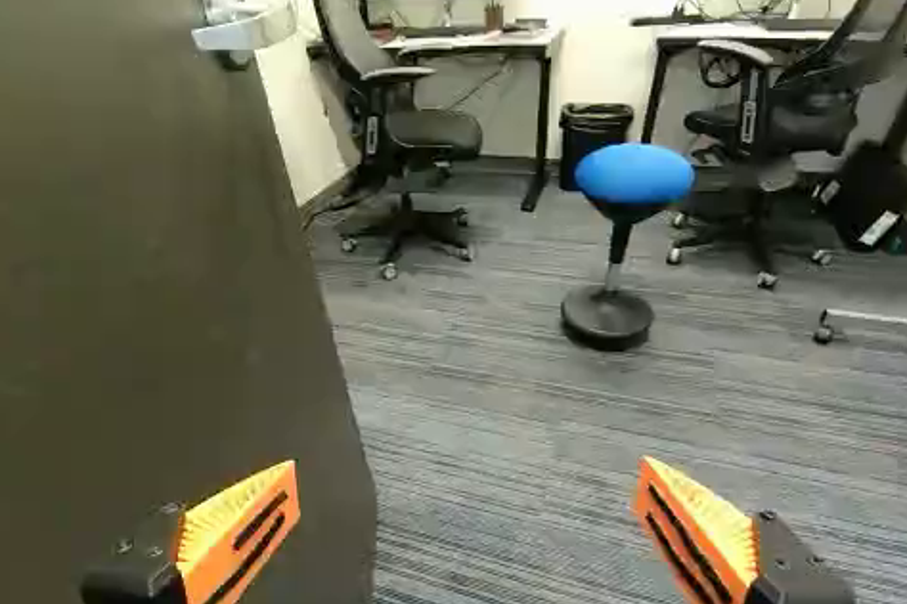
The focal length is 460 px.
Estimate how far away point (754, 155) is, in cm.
162.9
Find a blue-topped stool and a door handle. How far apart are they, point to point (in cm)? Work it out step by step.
Blue-topped stool: at (632, 180), depth ~ 121.8 cm
Door handle: at (240, 27), depth ~ 36.4 cm
Offset in the image plane ~ 68.8 cm
Depth offset = 121.8 - 36.4 = 85.4 cm
Distance = sqrt(offset in the image plane**2 + depth offset**2) = sqrt(68.8**2 + 85.4**2) = 109.7 cm
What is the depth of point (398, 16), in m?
2.510
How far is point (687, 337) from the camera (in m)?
1.608
